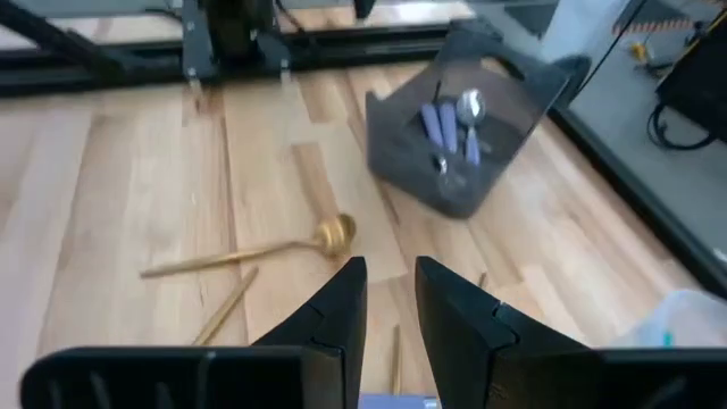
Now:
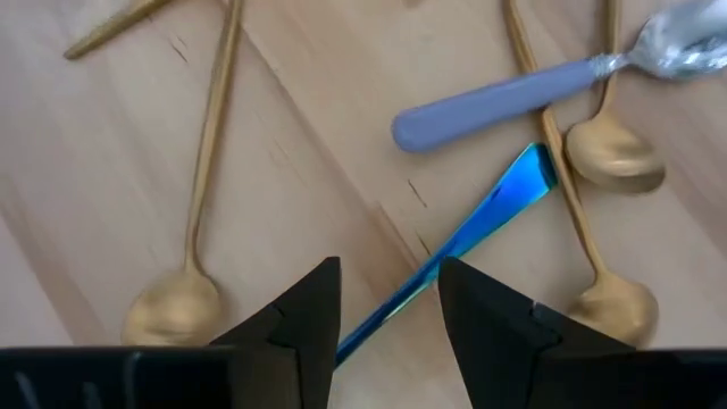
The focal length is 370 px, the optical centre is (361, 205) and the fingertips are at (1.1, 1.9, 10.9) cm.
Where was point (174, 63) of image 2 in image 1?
[195, 302]
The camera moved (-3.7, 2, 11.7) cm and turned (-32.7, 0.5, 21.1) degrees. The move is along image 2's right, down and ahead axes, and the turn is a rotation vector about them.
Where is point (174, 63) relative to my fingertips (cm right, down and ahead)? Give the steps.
Match in image 1: (195, 302)
Lens distortion: small
Corrected for the turn = (195, 302) rotated by (32.7, -0.5, -21.1) degrees = (202, 144)
Parallax in y = 144 − 63 = 81 px
Pixels from centre = 144 − 205 = -61 px
Depth = (focal length × move down − pixels from centre × move ahead) / parallax = (370 × 2 − (-61) × 11.7) / 81 = (740 − (-713.7)) / 81 = 1453.7 / 81 = 17.9 cm
Right of the camera = (x − centre x) × depth / focal length = (174 − 361) × 17.9 / 370 = -9.0 cm
Down from the camera = (y − centre y) × depth / focal length = (63 − 205) × 17.9 / 370 = -6.9 cm
Offset = (right, down, depth) − fingertips = (-9.0, -6.9, 17.9) − (1.1, 1.9, 10.9) = (-10.1, -8.8, 7.0) cm
If I closed now, would that point be between the fingertips? no
